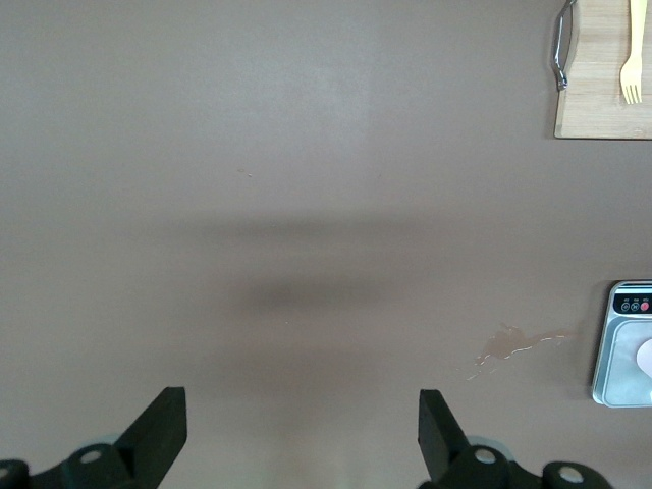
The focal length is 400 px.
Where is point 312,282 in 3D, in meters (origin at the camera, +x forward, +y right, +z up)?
(0.563, -0.024, -0.048)

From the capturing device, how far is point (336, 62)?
19.41 inches

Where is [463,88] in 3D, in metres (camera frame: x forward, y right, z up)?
(0.508, 0.173, 0.208)

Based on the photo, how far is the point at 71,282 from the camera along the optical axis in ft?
1.792

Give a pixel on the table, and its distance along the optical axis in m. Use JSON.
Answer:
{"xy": [303, 428], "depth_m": 0.622}

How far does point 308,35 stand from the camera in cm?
48.4

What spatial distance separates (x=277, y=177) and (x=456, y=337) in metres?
0.354

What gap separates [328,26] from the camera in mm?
483

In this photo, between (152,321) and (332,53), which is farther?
(152,321)

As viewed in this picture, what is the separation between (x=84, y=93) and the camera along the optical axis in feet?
1.602

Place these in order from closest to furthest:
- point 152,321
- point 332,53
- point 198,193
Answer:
point 332,53 → point 198,193 → point 152,321

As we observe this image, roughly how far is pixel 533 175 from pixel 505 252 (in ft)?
0.366

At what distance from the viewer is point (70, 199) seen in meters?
0.519

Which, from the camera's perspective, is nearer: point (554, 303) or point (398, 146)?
point (398, 146)

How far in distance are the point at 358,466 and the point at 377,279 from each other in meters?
0.323

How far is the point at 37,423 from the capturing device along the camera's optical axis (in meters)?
0.597

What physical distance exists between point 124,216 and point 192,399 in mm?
291

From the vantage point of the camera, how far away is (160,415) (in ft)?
0.421
